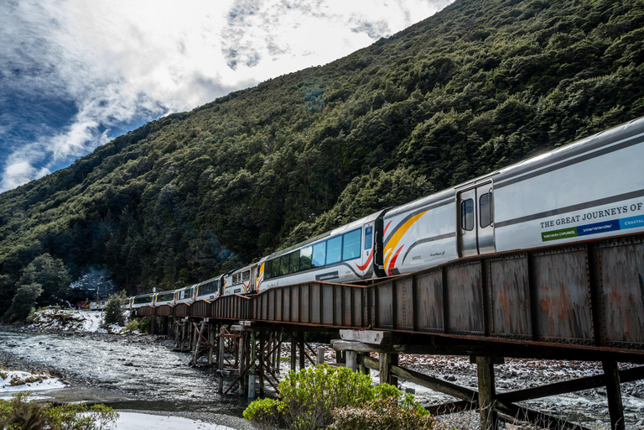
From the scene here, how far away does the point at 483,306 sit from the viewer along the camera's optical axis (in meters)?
5.98

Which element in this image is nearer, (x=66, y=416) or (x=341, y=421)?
(x=341, y=421)

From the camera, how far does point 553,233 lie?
295 inches

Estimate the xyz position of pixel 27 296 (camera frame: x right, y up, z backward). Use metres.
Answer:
(-47.77, -13.11, -65.12)

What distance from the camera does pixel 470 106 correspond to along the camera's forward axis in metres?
51.5

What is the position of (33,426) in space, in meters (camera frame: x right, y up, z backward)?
(-6.14, -4.50, -8.57)

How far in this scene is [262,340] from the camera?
1938 centimetres

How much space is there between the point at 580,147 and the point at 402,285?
4.13 meters

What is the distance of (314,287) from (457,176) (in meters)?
33.2

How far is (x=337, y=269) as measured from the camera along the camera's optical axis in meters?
15.4

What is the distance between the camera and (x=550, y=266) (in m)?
5.07

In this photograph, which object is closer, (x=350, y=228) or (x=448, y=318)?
(x=448, y=318)

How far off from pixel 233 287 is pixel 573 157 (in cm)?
2761

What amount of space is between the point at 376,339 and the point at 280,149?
7076 centimetres

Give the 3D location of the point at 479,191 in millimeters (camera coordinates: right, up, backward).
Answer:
(3714, 545, -9492)

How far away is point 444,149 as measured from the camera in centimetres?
4669

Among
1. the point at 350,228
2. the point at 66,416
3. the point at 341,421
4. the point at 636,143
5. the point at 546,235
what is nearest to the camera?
the point at 341,421

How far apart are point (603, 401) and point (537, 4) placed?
2870 inches

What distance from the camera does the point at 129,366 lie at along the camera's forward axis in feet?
88.4

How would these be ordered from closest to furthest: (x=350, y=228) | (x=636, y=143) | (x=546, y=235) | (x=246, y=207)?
(x=636, y=143) < (x=546, y=235) < (x=350, y=228) < (x=246, y=207)

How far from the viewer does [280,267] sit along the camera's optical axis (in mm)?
21484

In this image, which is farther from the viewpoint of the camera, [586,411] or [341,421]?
[586,411]

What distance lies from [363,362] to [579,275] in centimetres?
722
